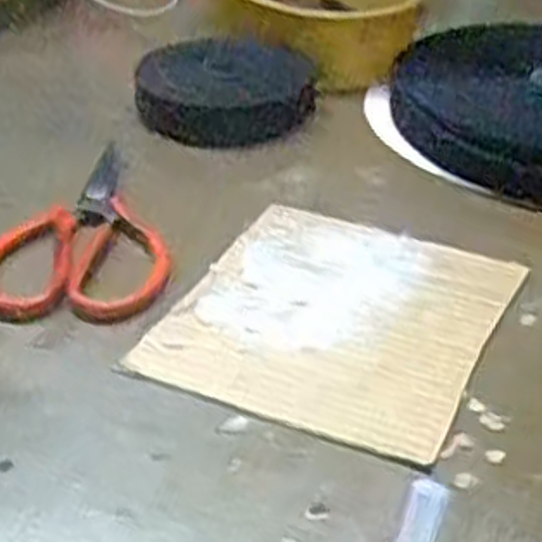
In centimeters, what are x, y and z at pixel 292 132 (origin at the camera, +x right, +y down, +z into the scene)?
(1.4, -9.1, 69.9)

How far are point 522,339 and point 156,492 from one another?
0.678 ft

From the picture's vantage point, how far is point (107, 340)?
52.5 centimetres

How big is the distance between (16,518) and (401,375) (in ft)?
0.616

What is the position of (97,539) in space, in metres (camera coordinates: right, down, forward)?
(-0.069, 0.106, 0.416)

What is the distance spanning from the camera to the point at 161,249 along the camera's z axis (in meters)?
0.579

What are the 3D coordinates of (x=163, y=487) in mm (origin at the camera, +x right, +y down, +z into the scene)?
(-46, 91, 443)

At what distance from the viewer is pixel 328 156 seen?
683mm

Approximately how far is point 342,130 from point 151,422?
294 millimetres

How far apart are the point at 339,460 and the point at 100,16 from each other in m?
0.487

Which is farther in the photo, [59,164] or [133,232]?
[59,164]

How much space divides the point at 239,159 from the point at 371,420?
265 mm

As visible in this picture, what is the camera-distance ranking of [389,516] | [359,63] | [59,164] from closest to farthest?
1. [389,516]
2. [59,164]
3. [359,63]

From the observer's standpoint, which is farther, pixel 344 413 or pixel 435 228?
pixel 435 228

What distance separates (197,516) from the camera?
42.8 centimetres

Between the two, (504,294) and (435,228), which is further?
(435,228)

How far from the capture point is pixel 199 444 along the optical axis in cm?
46.5

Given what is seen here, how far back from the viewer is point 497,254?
595 mm

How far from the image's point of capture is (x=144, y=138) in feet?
2.271

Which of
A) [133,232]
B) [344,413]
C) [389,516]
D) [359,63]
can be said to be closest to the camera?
[389,516]

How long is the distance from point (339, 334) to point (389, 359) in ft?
0.097

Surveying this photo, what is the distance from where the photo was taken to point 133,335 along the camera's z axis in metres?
0.526

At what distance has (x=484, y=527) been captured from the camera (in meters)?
0.425
